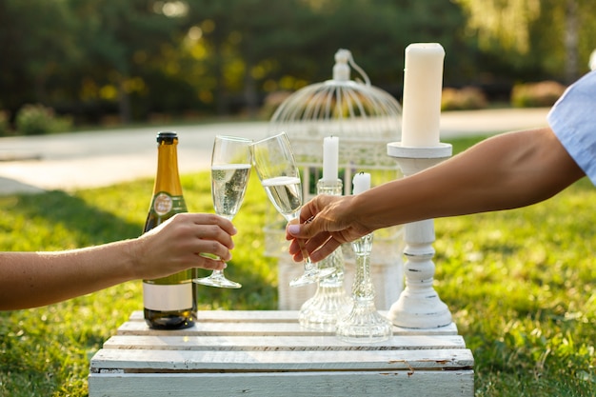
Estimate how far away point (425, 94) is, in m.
2.414
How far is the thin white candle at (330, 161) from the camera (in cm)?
227.5
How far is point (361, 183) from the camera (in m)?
2.195
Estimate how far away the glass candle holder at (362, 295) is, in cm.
217.4
